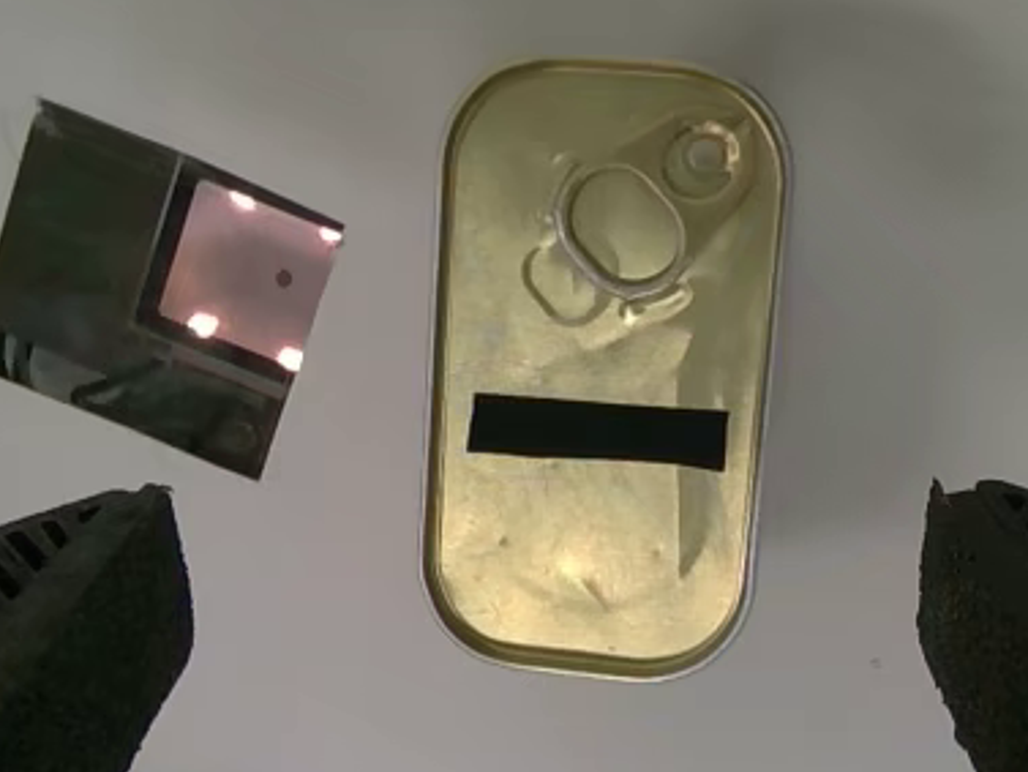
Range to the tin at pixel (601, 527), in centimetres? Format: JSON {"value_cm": 18}
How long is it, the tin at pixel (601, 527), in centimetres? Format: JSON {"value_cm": 10}
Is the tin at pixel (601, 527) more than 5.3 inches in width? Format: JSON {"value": false}
